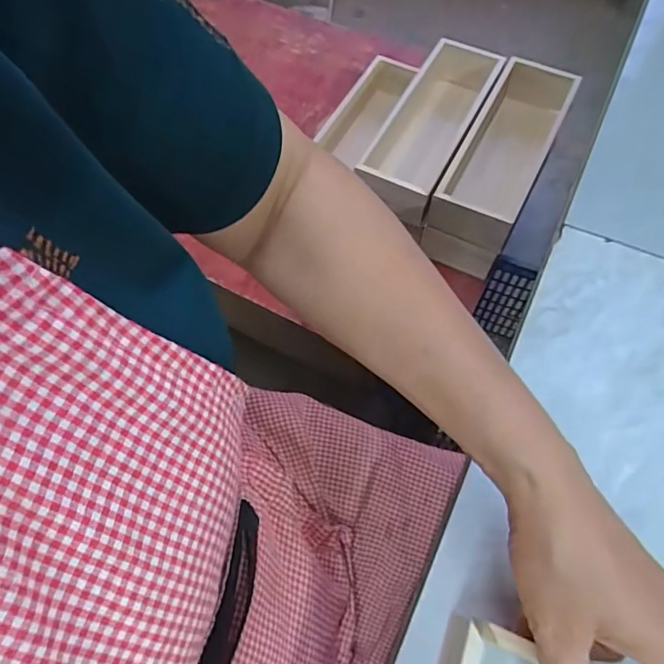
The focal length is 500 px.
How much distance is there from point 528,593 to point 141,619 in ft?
0.606

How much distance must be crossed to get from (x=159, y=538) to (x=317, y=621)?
25.5 cm

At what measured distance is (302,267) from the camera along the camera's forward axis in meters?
0.271

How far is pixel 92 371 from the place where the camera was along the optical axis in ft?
0.441

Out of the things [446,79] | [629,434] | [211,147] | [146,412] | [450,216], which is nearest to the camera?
[146,412]

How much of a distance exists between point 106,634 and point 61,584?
21mm

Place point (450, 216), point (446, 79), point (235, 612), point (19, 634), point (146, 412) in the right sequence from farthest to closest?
point (446, 79)
point (450, 216)
point (235, 612)
point (146, 412)
point (19, 634)

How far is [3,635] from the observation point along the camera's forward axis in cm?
11.8

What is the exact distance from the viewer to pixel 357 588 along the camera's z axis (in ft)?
1.358

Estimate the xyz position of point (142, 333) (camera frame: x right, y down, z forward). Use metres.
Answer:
(-0.056, 0.000, 0.149)

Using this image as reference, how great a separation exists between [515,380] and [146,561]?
0.193m

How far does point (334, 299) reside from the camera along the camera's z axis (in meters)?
0.269

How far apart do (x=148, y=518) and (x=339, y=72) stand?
36.14 inches

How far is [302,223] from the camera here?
10.45 inches

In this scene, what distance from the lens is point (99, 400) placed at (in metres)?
0.139

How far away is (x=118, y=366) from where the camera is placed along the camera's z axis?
0.140 metres

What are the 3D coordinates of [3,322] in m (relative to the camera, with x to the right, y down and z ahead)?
(-0.077, -0.002, 0.117)

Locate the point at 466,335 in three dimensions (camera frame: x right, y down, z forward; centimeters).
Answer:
(7.1, 0.2, 26.3)

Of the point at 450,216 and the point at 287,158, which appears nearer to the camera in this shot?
the point at 287,158

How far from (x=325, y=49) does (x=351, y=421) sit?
785 millimetres

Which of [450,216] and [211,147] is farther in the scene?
[450,216]

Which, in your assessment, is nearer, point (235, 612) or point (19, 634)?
point (19, 634)

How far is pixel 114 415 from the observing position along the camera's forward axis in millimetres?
142
